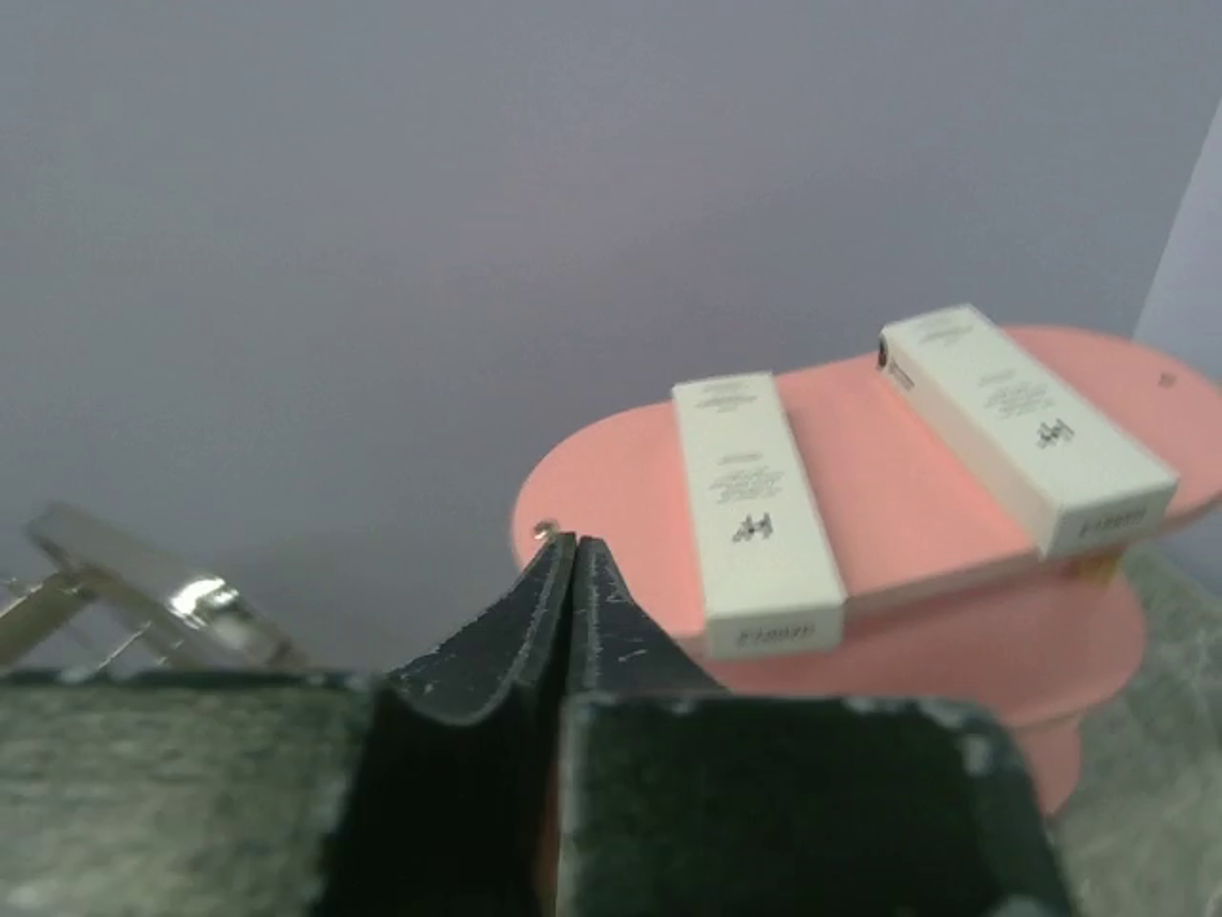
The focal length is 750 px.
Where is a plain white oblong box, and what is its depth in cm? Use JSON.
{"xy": [1062, 469], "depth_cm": 33.5}
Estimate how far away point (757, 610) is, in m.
0.30
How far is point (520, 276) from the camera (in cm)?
51.5
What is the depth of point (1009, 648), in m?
0.49
